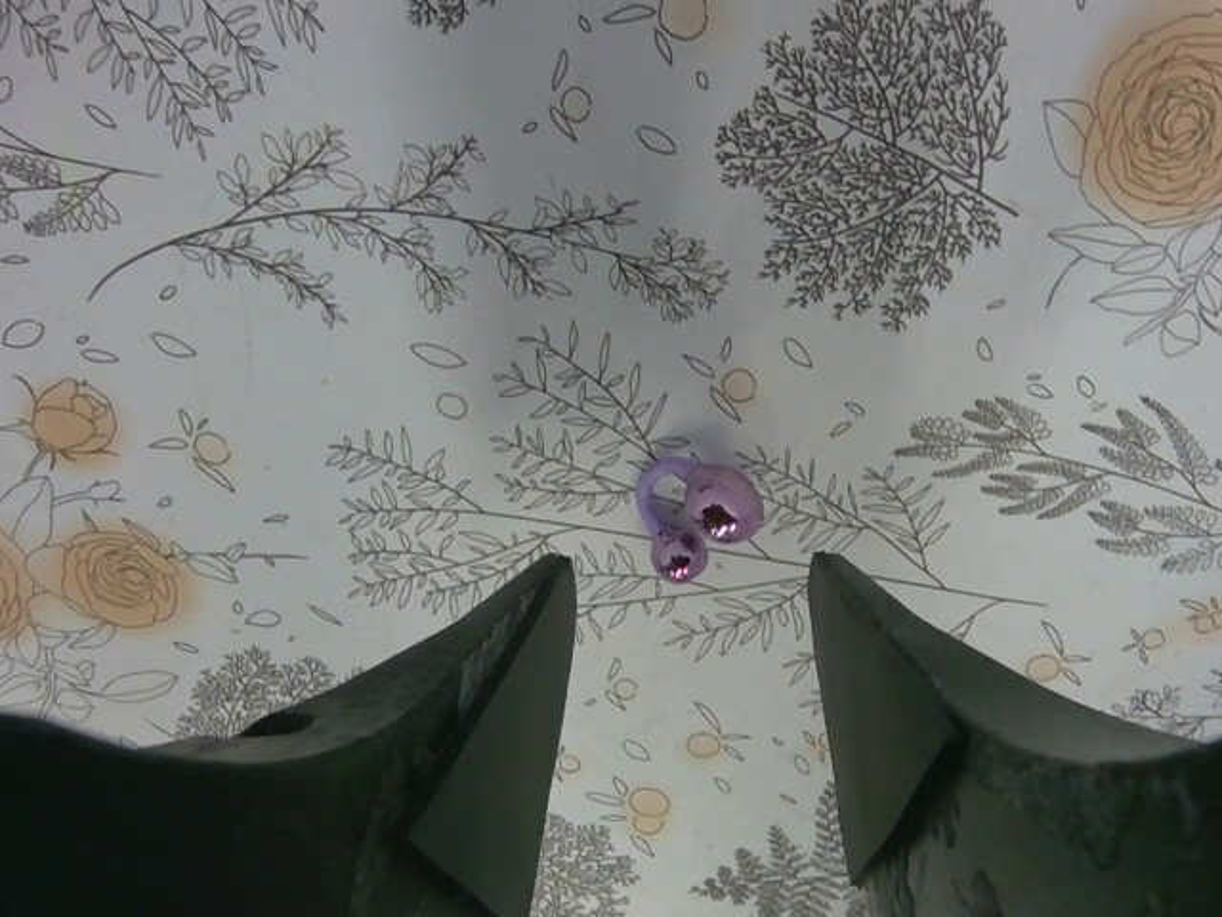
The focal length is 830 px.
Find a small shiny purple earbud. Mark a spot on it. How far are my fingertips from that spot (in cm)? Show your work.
Where the fingertips would meet: at (690, 569), depth ≈ 14.9 cm
Small shiny purple earbud: at (724, 507), depth ≈ 18.1 cm
Ahead = object depth - fingertip depth = 18.1 - 14.9 = 3.2 cm
Right of the fingertips ≈ 0.7 cm
Down from the fingertips ≈ -1.0 cm
Straight-line distance = √(ahead² + right² + down²) = √(3.2² + 0.7² + (-1.0)²) = 3.4 cm
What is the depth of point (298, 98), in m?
0.156
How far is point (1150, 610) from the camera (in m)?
0.201
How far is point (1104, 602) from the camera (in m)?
0.200
